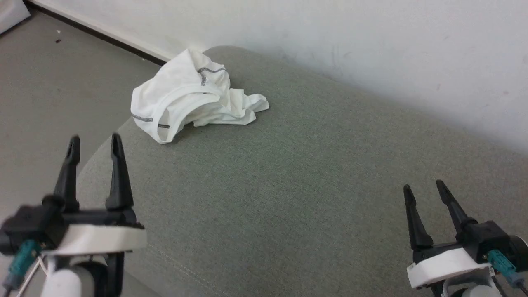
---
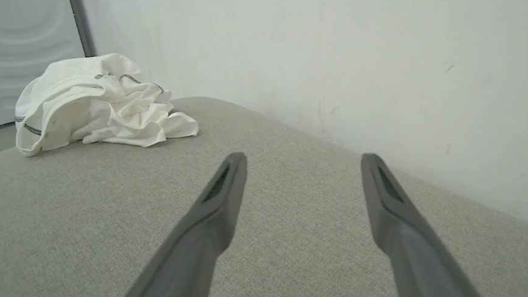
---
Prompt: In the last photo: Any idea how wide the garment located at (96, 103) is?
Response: About 130 millimetres

